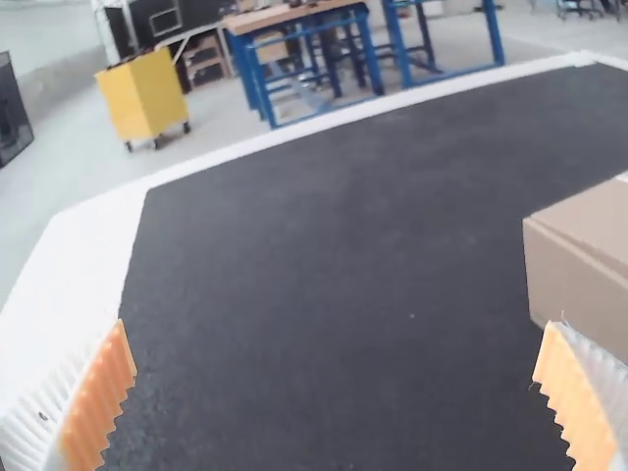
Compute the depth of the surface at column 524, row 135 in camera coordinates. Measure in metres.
Close to 0.730m.
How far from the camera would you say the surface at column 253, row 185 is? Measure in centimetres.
The camera is 81.4cm from the surface at column 253, row 185.
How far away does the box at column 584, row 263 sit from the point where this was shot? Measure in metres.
0.297m from the camera.
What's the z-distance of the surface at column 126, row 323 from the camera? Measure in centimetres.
The surface at column 126, row 323 sits about 54.4cm away.
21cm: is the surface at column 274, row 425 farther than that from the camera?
yep
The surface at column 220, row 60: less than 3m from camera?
nope
